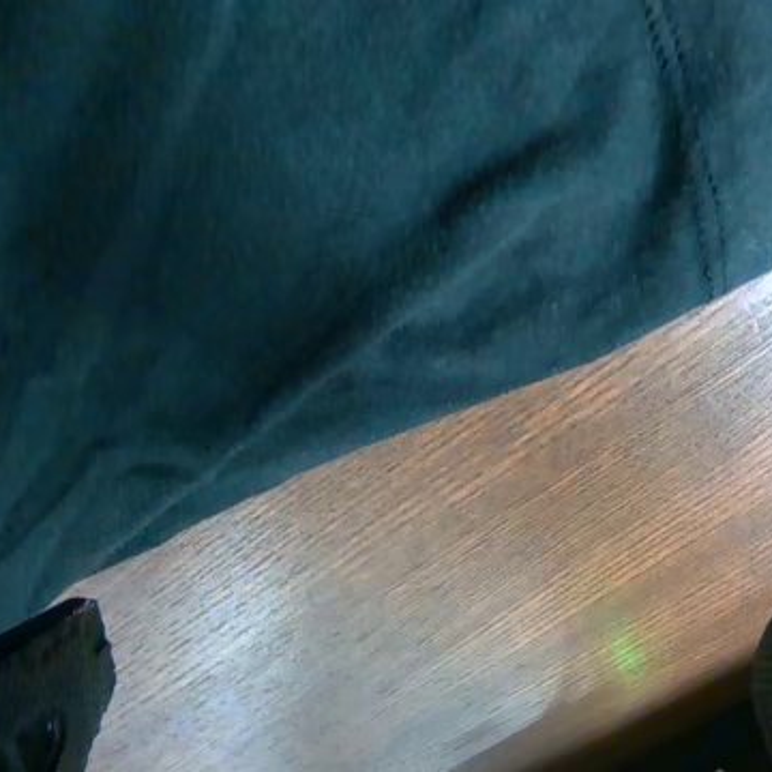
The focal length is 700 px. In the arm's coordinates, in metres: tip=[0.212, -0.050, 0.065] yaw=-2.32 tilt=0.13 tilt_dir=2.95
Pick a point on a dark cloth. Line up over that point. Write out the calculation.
Dark cloth: at (174, 236)
Spot straight below the gripper: (411, 366)
Offset right in the picture ≈ -0.048 m
Offset up in the picture ≈ 0.031 m
Picture right, in the arm's axes = (cos(yaw), sin(yaw)) = (cos(-2.32), sin(-2.32)) = (-0.681, -0.732)
Picture up, in the arm's axes = (-sin(yaw), cos(yaw)) = (0.732, -0.681)
Move = offset right × picture right + offset up × picture up = -0.048 × (-0.681, -0.732) + 0.031 × (0.732, -0.681) = (0.055, 0.014) m
Target = tip + move = (0.212, -0.050) + (0.055, 0.014) = (0.267, -0.036) m
Length of the move = √(0.055² + 0.014²) = 0.057 m
Already lined up (within 0.02 m)? 0.057 ≥ 0.02, so no
